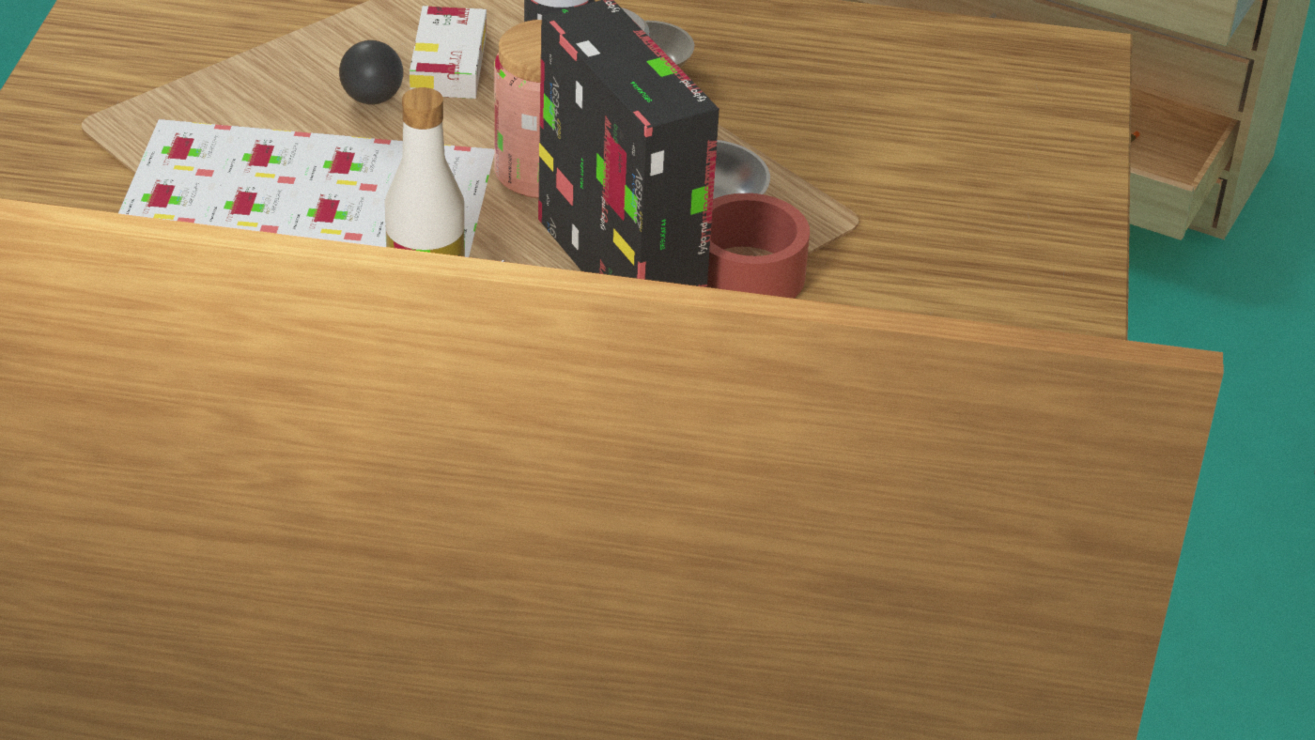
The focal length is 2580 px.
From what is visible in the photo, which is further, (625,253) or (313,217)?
(313,217)

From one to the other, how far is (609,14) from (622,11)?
0.01 metres

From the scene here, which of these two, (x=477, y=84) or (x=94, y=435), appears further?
(x=477, y=84)

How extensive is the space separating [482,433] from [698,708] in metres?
0.28

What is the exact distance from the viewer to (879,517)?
1665 mm

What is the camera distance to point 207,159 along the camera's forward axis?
87.40 inches

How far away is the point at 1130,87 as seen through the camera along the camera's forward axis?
93.48 inches

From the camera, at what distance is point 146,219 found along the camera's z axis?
5.321ft

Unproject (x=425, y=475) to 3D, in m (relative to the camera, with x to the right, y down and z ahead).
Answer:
(-0.153, 0.070, 1.701)

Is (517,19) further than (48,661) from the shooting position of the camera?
Yes

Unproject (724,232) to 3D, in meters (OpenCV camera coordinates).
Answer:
(0.056, -0.114, 2.141)

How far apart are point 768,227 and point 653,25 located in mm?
322

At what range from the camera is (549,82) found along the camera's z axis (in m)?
2.07

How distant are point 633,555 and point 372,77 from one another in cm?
69.7

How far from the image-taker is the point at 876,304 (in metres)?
2.11

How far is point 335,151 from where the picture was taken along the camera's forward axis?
2.24 metres

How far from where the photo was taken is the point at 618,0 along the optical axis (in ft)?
8.04
